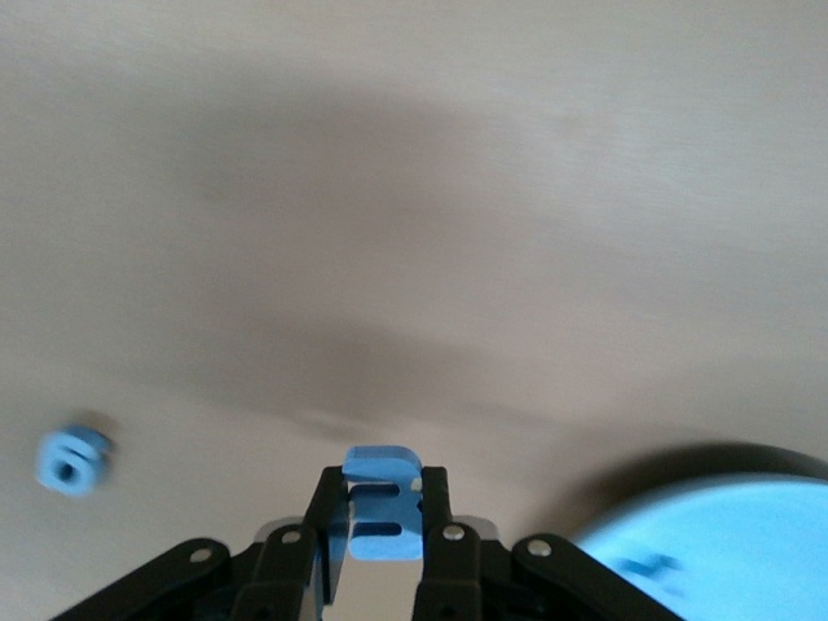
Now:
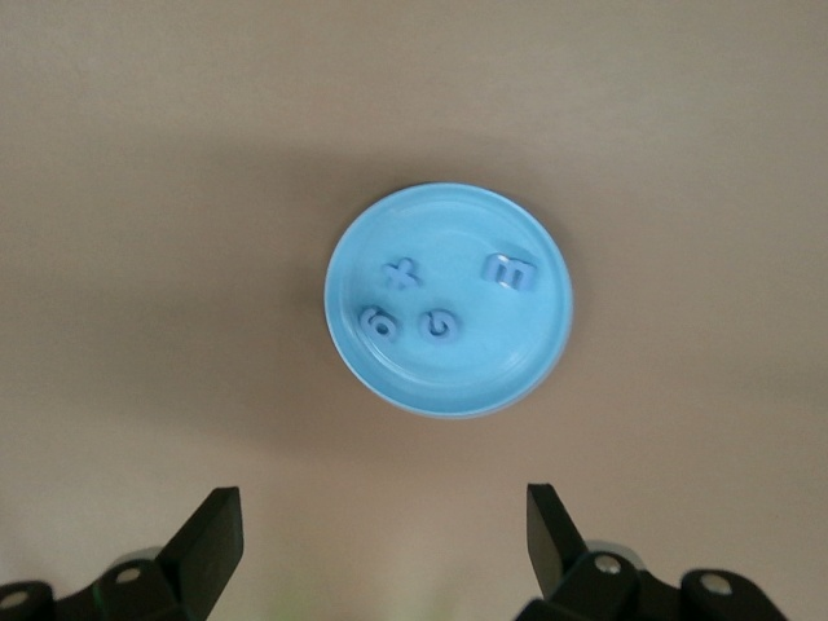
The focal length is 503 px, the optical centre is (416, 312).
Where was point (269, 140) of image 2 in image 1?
[457, 337]
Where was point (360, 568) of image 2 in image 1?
out of view
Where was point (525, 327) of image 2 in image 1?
out of view
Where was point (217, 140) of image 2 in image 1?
[349, 323]
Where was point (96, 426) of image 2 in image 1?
out of view
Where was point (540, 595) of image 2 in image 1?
on the gripper
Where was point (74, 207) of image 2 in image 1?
[24, 399]
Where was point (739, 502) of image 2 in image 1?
out of view
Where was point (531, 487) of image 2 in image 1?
on the gripper
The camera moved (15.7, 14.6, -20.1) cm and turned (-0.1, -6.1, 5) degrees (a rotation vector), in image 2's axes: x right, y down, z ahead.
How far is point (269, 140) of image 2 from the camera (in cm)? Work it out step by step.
Same point in image 1: (457, 337)
Lens distortion: small
With the camera's turn undone = (457, 337) rotated by (0.1, 6.1, -5) degrees = (514, 330)
Disparity in x = 514 − 269 = 245 px
Pixels from centre = 514 − 416 = 98 px
Depth = (focal length × move right − pixels from centre × move ahead) ÷ disparity = (503 × 15.7 − 98 × (-20.1)) ÷ 245 = (7897.1 − (-1969.8)) ÷ 245 = 9866.9 ÷ 245 = 40.3 cm
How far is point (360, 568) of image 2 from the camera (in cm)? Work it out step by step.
Same point in image 1: out of view, so can't triangulate
Depth ≈ 53.8 cm
